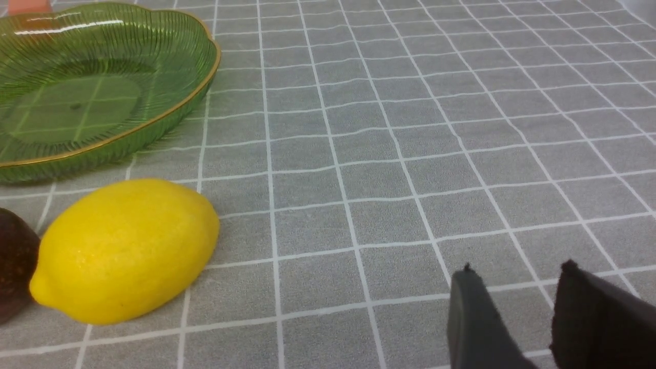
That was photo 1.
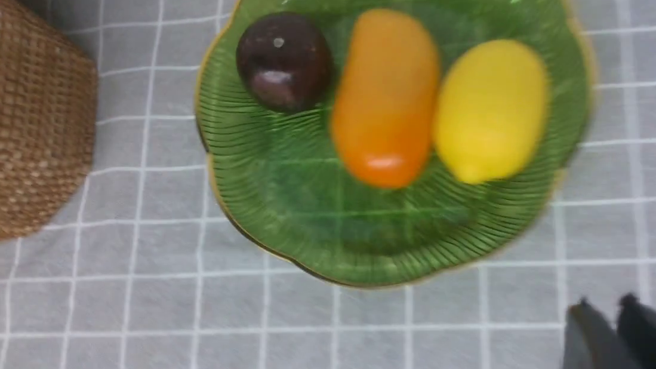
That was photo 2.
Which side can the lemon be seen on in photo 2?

right

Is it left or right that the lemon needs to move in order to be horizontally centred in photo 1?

right

